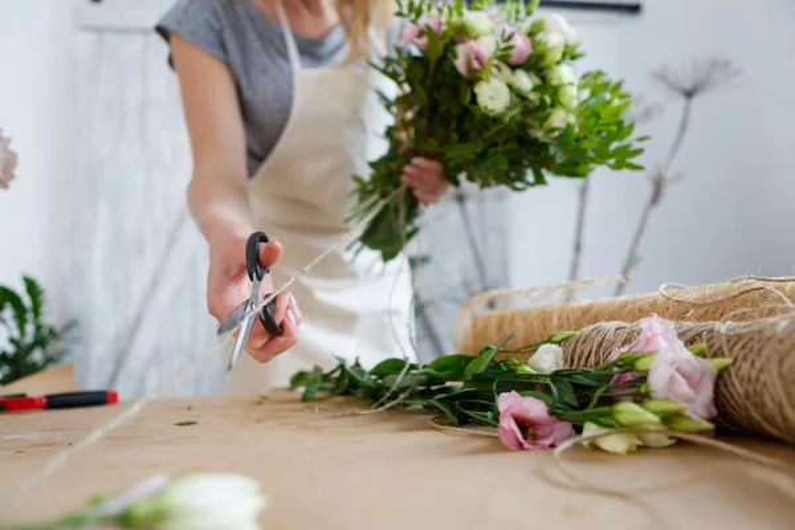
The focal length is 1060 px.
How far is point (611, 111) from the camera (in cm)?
156.1
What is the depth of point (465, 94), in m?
1.53
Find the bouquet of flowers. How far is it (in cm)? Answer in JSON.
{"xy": [550, 392], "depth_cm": 98.6}
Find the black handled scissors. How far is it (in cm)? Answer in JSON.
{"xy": [252, 302], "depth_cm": 108.2}
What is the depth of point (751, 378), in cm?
87.1
